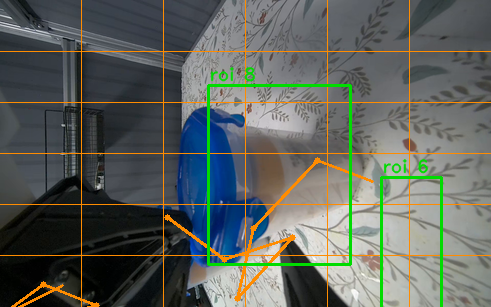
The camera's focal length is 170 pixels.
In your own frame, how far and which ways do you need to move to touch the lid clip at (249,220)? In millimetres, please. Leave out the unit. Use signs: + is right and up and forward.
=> [5, 21, -1]
